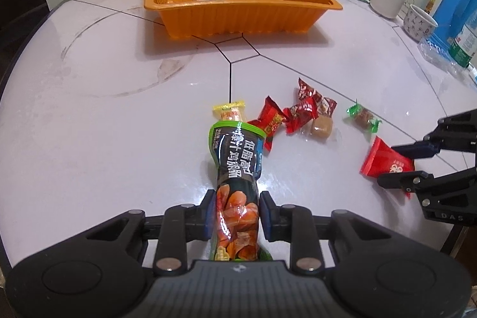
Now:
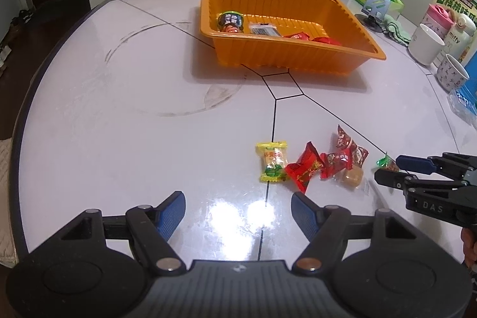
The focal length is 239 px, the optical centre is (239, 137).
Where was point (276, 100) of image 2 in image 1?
[231, 63]
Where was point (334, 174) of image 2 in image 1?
[301, 127]
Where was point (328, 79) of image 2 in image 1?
[285, 38]
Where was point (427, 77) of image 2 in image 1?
[394, 29]
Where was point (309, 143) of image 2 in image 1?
[268, 98]
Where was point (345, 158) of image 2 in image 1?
[309, 107]
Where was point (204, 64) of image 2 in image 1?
[156, 42]
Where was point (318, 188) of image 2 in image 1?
[285, 145]
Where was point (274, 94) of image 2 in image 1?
[229, 58]
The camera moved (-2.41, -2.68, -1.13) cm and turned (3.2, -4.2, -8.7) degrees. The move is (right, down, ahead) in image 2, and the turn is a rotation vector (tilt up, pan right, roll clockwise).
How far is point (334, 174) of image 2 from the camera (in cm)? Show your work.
In image 1: (301, 127)
Lens distortion: too large to triangulate
Depth by eye ≈ 24.4 cm
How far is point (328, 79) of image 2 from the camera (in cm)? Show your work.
In image 1: (285, 38)
Lens distortion: too large to triangulate
Depth by eye ≈ 34.6 cm
